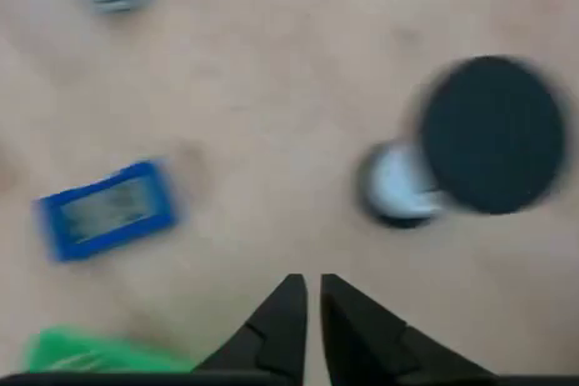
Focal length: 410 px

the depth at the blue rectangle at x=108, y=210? The blue rectangle at x=108, y=210 sits 7.9 inches from the camera.
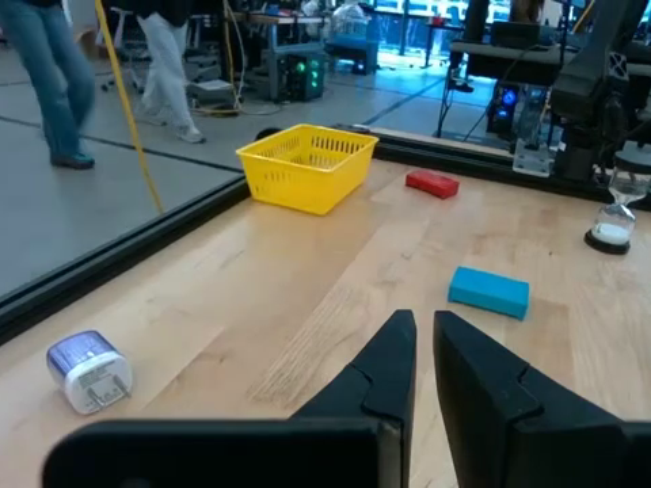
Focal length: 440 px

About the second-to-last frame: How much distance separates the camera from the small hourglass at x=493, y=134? Seen from the camera, the small hourglass at x=493, y=134 lies at a depth of 4.5 inches.
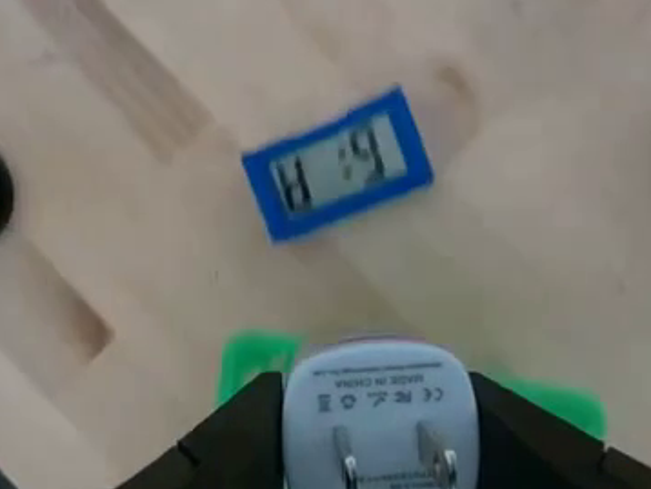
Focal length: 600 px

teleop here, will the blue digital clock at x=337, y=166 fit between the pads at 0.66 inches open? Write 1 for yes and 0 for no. 0
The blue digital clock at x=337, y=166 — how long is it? The estimate for the length of the blue digital clock at x=337, y=166 is 2.5 inches.
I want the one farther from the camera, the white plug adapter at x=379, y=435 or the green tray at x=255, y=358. For the white plug adapter at x=379, y=435 versus the green tray at x=255, y=358, the deeper object is the green tray.
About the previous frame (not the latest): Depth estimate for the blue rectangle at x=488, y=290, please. The z-distance from the camera to the blue rectangle at x=488, y=290 is 13.7 inches.
